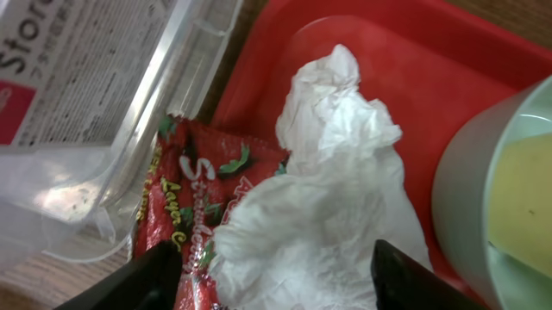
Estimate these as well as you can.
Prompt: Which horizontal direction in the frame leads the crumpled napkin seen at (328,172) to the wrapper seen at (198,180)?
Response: left

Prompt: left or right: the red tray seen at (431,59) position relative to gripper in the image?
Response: right

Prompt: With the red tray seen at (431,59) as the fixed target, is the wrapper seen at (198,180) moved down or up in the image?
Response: up

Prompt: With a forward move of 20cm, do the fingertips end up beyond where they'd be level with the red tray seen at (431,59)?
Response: yes

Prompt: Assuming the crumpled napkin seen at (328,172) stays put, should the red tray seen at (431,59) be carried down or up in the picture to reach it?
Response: down

